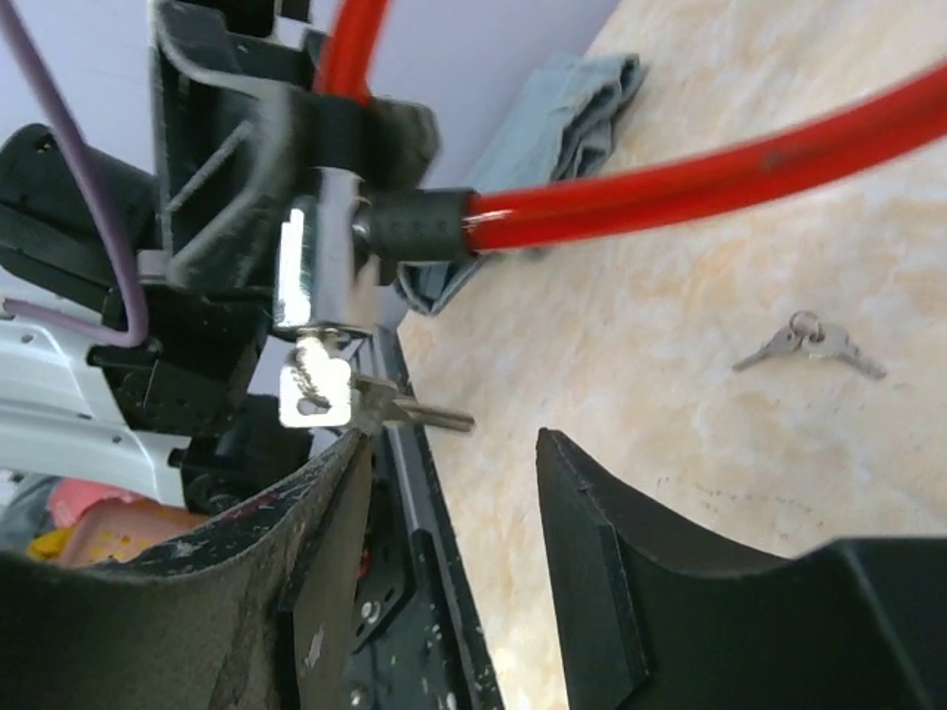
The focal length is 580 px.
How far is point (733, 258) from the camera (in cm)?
28.0
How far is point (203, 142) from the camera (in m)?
0.184
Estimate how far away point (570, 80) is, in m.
0.456
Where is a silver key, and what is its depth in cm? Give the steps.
Position in the image: (784, 343)
Edges: (732, 367), (798, 334)
Span in pixels = sqrt((798 - 732)^2 + (367 - 334)^2) = 74 px
True span: about 2.9 cm
Distance from the camera = focal length * true span / span in pixels = 580 * 2.9 / 74 = 22.7 cm
